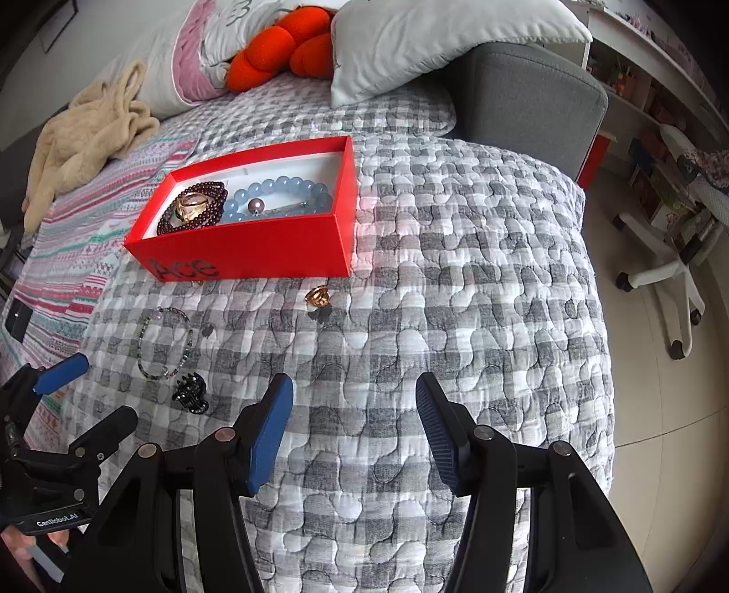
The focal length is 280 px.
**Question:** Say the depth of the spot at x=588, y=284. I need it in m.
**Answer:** 0.172 meters

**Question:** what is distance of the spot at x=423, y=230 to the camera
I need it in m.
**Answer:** 0.202 meters

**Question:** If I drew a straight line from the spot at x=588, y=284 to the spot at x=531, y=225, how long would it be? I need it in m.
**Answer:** 0.071 meters

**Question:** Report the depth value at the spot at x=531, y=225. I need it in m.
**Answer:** 0.196 meters

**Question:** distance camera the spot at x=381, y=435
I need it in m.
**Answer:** 0.138 meters

